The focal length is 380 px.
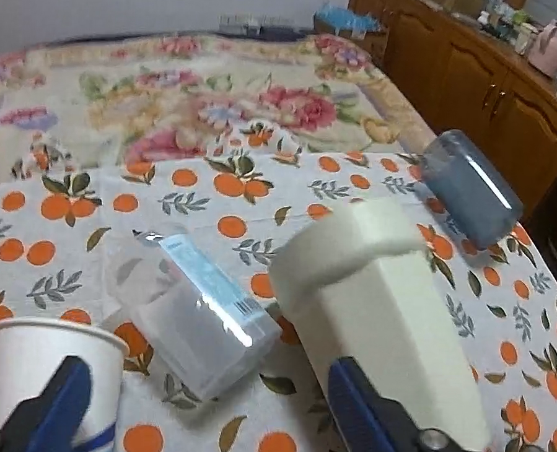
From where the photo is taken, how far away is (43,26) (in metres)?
1.45

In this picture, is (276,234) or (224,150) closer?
(276,234)

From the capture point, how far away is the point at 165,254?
17.5 cm

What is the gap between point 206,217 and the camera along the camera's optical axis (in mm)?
271

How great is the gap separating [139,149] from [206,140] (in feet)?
0.46

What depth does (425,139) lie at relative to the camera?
96.0 cm

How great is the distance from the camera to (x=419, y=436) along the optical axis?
76mm

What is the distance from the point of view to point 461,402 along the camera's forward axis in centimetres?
14.1

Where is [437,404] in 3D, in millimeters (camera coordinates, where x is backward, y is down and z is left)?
(-138, 72, -70)

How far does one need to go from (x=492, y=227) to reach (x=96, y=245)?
0.31m

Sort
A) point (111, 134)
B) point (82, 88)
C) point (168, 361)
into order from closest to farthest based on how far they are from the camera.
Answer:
point (168, 361), point (111, 134), point (82, 88)

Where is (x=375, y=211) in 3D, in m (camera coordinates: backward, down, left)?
(-0.178, -0.007, -0.046)

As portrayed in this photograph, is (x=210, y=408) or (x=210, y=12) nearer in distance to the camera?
(x=210, y=408)

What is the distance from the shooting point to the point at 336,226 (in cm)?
17.4

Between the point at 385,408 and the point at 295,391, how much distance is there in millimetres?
122

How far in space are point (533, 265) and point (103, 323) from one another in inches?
15.53

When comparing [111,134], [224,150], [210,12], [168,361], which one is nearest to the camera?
[168,361]

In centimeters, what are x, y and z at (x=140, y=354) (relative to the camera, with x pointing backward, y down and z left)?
(-19.2, 7.1, 7.5)

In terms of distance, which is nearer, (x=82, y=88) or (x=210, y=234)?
(x=210, y=234)

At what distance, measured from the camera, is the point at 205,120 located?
0.82 meters

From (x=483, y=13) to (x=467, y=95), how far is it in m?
0.48

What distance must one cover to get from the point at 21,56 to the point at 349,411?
1.27 metres

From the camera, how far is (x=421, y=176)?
35.2 cm
